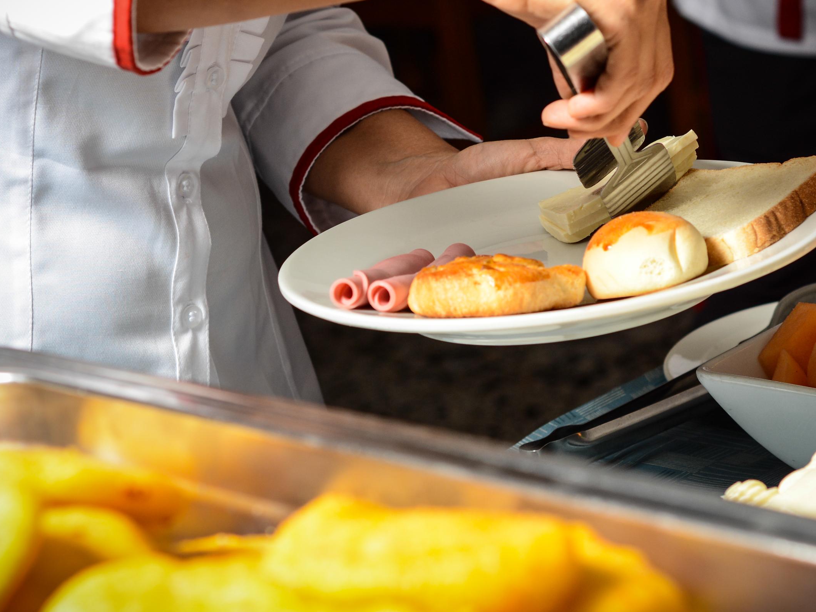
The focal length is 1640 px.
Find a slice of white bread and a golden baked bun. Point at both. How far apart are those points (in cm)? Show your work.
Slice of white bread: pixel (750, 203), depth ≈ 79.6 cm
Golden baked bun: pixel (494, 287), depth ≈ 71.0 cm
Difference in the image plane ≈ 13.0 cm
Depth difference = 79.6 - 71.0 = 8.6 cm
Total distance = sqrt(difference in the image plane^2 + depth difference^2) = sqrt(13.0^2 + 8.6^2) = 15.6 cm
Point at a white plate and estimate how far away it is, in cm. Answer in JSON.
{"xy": [506, 235], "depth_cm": 84.3}
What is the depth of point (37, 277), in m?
0.75
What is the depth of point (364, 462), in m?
0.46
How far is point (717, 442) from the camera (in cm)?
73.4
